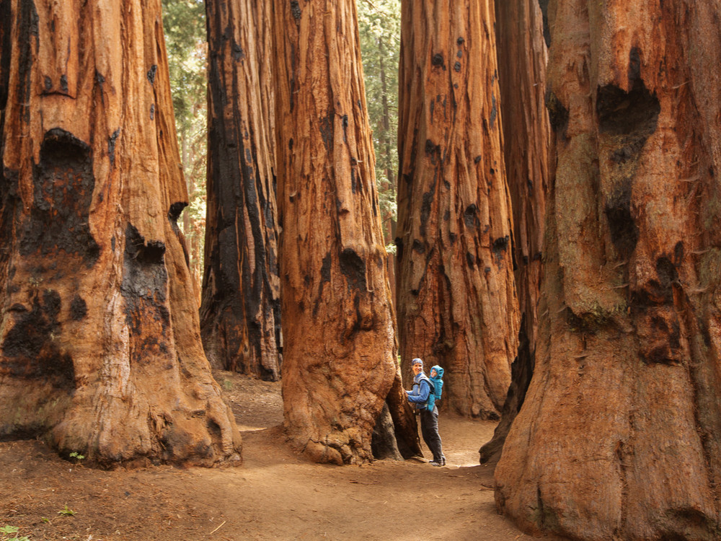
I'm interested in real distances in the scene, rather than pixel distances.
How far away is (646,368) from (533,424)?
0.72 metres

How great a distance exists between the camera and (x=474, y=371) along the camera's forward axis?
881 cm

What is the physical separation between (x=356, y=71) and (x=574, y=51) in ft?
9.43

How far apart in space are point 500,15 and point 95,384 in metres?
9.94

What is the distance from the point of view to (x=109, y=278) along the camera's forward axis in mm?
4551

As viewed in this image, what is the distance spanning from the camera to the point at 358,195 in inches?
243

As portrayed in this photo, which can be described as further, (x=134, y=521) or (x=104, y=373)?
(x=104, y=373)

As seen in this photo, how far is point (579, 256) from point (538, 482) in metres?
1.31

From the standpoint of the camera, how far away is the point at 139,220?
4785mm

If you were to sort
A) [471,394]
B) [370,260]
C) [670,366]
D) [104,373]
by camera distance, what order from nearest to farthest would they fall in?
[670,366]
[104,373]
[370,260]
[471,394]

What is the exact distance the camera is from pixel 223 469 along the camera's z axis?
457 centimetres

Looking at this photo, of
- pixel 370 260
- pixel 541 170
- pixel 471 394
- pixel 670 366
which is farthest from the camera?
pixel 541 170

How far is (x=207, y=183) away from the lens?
11.1m

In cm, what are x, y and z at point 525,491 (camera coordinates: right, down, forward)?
(89, 119, 345)

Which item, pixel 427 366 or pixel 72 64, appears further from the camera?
pixel 427 366

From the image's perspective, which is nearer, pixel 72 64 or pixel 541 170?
pixel 72 64

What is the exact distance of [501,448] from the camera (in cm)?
582

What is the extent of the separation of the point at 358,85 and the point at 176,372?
11.2ft

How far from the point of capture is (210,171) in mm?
10891

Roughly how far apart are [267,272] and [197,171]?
1720 cm

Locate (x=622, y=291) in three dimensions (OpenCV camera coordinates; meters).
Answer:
(1.45, 0.11, 3.55)

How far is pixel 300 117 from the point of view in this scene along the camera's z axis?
636cm

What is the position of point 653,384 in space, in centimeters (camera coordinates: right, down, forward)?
(150, 59, 328)
